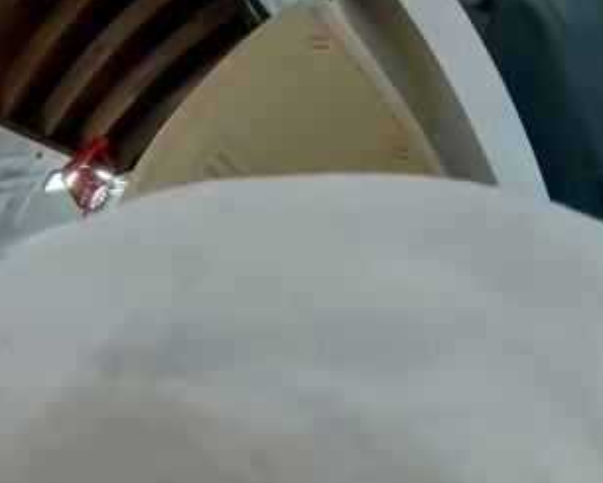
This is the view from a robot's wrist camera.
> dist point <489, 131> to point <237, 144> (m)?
0.415 meters
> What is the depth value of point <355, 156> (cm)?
29.0 centimeters
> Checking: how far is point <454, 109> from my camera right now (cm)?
47.5 centimeters
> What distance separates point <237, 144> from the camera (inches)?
11.5 inches
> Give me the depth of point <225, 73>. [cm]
27.2 centimeters
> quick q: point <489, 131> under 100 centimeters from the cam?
yep
